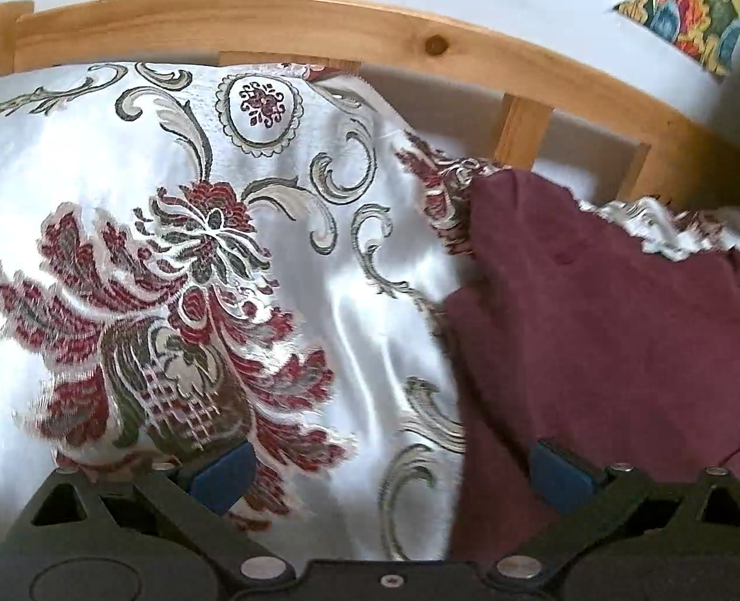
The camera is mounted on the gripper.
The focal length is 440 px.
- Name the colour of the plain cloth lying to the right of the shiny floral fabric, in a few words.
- Maroon
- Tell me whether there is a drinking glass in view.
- No, there is no drinking glass in view.
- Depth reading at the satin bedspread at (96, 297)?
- Its depth is about 5.4 inches.
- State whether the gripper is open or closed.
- The gripper is open.
